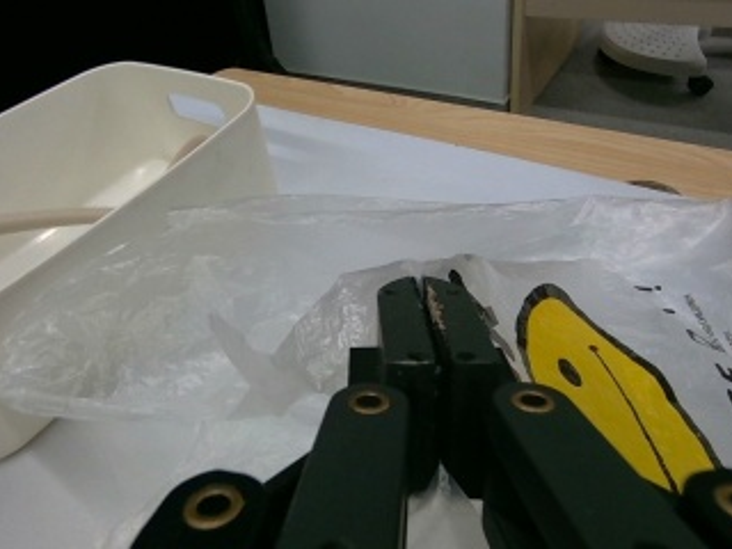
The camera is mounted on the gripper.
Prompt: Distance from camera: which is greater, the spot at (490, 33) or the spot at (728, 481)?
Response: spot at (490, 33)

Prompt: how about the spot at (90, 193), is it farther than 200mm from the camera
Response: Yes.

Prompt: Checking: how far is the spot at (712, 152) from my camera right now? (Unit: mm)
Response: 385

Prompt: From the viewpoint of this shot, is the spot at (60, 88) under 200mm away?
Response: No.

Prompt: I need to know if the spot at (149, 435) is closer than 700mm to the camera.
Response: Yes.

